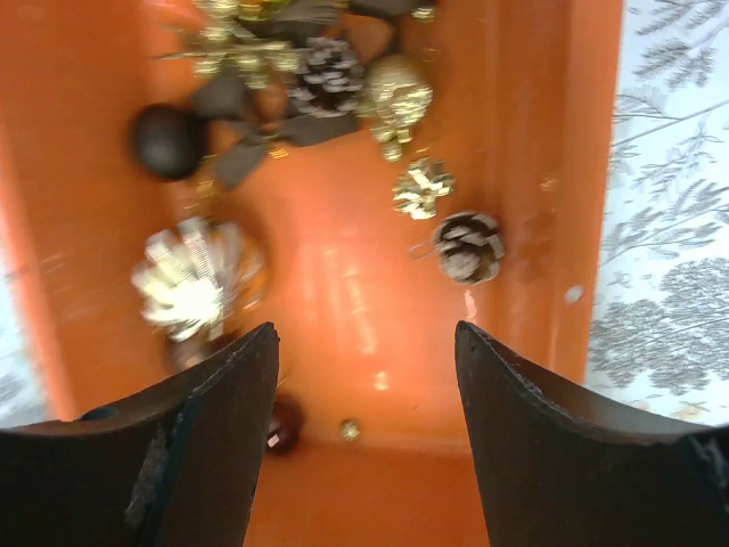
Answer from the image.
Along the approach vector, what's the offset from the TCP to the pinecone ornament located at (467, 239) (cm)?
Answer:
Roughly 9.0 centimetres
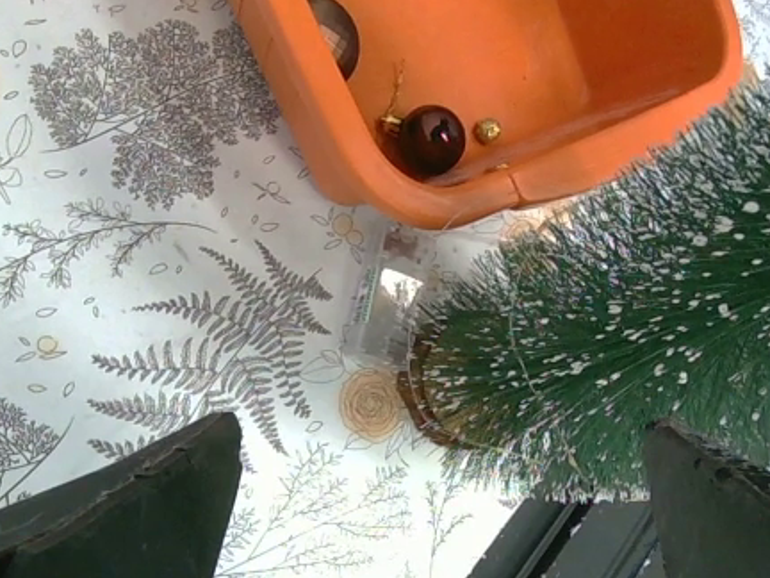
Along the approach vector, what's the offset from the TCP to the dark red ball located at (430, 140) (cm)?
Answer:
Roughly 24.2 centimetres
